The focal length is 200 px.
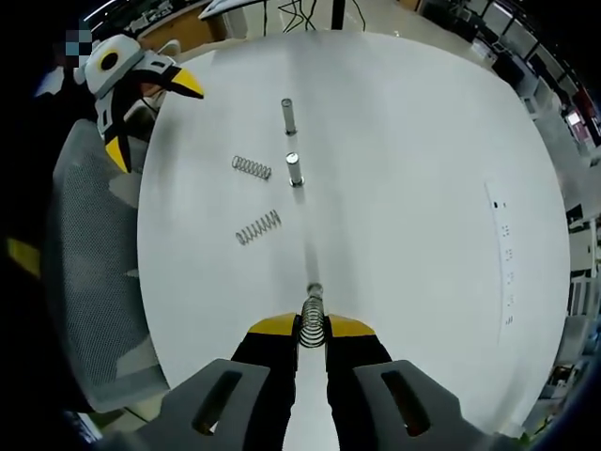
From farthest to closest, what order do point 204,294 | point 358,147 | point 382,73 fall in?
point 382,73
point 358,147
point 204,294

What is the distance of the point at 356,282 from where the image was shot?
0.693ft

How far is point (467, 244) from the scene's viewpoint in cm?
21.5

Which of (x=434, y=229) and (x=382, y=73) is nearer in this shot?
(x=434, y=229)

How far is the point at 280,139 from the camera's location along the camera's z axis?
24.0cm

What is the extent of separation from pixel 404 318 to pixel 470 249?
14.2cm

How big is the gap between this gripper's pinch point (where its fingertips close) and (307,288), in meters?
0.09

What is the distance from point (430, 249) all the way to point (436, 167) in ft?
0.39

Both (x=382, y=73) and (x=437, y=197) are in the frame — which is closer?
(x=437, y=197)

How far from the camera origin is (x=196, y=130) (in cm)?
24.9

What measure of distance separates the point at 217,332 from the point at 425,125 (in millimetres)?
420

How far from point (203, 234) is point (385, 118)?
0.30 meters

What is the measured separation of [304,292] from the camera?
210 mm

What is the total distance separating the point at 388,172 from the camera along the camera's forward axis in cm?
23.2

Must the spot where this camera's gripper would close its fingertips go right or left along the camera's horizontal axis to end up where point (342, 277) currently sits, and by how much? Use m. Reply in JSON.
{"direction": "right", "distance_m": 0.033}

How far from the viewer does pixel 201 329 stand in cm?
20.3

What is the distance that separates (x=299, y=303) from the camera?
0.21 m

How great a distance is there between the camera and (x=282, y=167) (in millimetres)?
234

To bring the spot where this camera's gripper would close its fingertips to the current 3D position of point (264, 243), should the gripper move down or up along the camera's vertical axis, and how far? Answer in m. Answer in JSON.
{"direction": "up", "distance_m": 0.046}

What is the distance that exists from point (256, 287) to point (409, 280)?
0.18m

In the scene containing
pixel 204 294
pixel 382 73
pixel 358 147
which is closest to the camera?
pixel 204 294

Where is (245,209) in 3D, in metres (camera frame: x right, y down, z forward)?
(-0.074, -0.024, 0.226)

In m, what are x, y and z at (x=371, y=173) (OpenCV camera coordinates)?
(0.078, -0.070, 0.231)

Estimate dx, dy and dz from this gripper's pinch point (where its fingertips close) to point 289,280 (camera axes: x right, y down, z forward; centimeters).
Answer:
(-2.5, -0.7, 8.7)

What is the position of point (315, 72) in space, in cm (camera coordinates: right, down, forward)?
(1.1, -27.0, 26.4)

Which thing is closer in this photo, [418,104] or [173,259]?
[173,259]

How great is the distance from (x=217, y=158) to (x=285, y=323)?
23.3 cm
